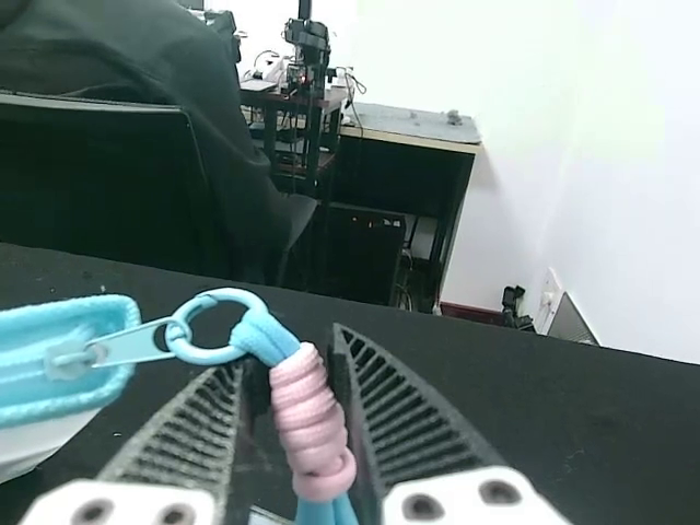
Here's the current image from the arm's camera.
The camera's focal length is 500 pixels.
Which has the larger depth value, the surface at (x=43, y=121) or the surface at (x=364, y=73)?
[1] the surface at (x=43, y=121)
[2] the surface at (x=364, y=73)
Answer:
[2]
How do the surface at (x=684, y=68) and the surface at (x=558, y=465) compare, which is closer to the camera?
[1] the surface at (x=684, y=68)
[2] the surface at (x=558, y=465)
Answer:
[2]
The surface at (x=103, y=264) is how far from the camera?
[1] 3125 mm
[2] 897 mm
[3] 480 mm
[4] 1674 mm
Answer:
[3]
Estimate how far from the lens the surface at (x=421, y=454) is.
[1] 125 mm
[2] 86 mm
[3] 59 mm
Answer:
[2]
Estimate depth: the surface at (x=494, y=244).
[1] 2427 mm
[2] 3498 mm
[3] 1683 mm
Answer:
[3]
